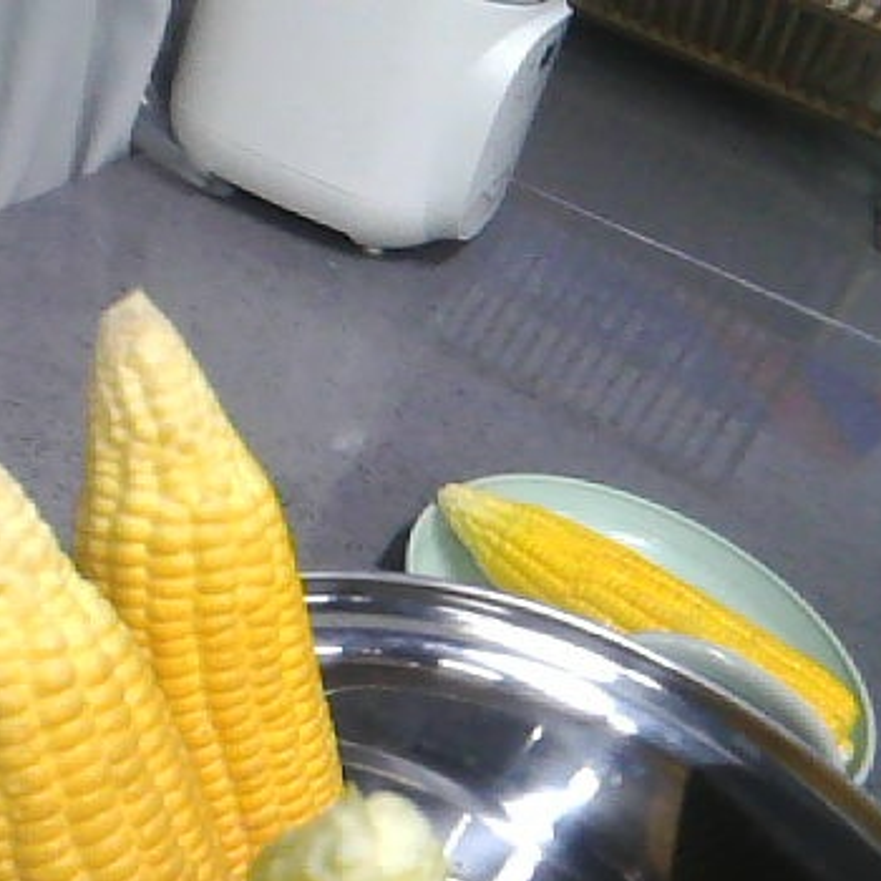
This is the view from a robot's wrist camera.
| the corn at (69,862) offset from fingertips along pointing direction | 5.3 centimetres. |
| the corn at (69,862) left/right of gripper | Left. |
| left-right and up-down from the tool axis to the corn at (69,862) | Left 2.9 centimetres; down 3.7 centimetres. |
